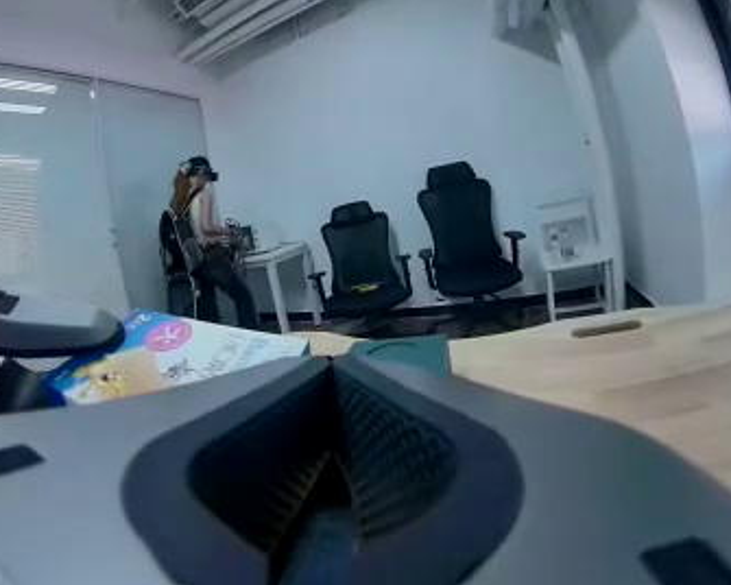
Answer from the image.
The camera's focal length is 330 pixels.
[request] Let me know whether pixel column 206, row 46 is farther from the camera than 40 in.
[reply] Yes
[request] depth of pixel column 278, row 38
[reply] About 237.3 cm
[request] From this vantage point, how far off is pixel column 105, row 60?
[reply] About 173.7 cm
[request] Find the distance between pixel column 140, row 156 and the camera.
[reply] About 218.4 cm
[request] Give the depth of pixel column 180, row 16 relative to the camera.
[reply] About 225.4 cm
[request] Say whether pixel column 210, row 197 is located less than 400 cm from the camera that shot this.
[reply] Yes
